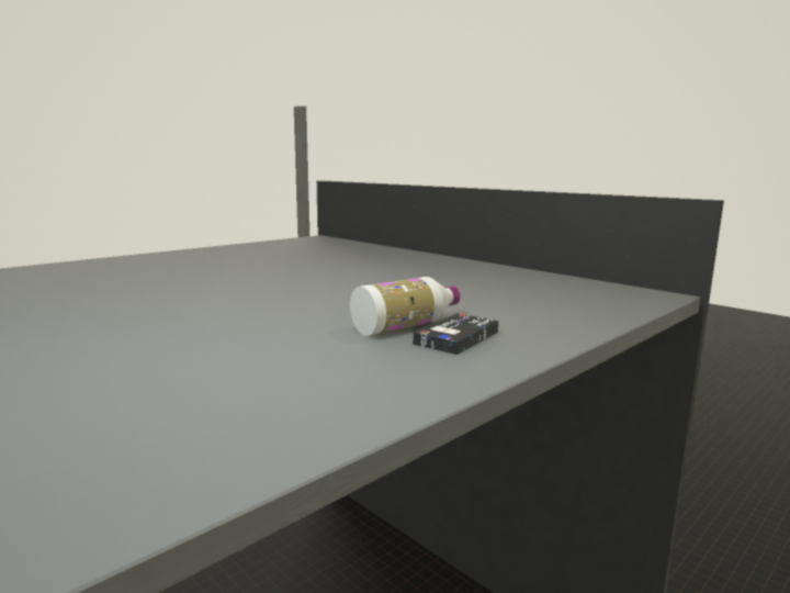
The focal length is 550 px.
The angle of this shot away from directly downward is 76°.
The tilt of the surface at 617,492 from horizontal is 90°.
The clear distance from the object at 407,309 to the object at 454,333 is 1.3 cm.
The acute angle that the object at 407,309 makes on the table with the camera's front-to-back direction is 54°.
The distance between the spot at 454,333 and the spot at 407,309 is 8.0 cm.
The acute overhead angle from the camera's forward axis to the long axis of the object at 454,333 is 35°.
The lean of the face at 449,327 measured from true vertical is 90°.
